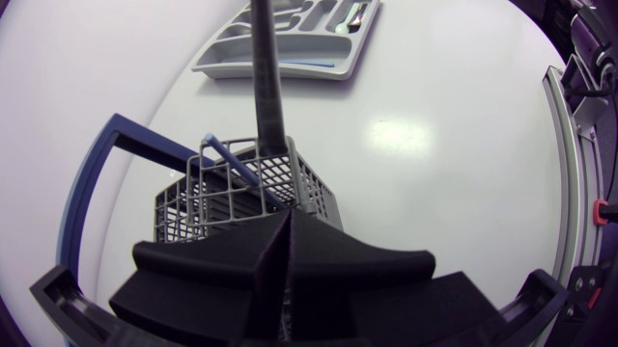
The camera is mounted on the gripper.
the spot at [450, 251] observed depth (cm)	16
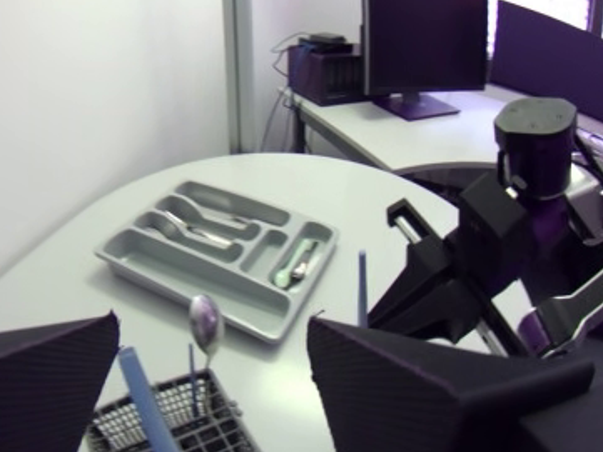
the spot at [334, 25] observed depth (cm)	185
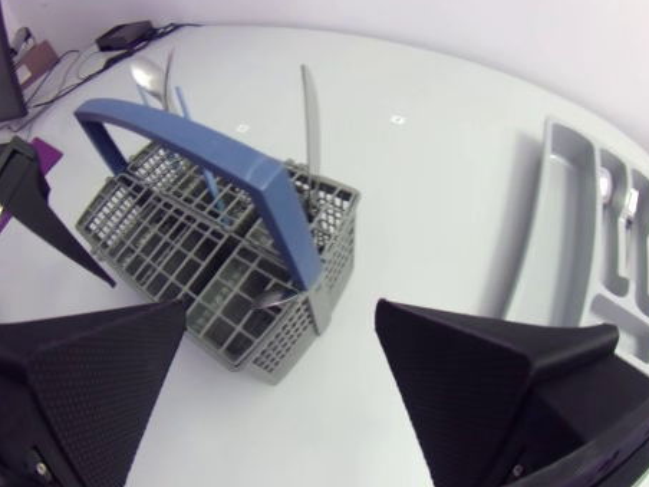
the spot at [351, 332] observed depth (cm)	30
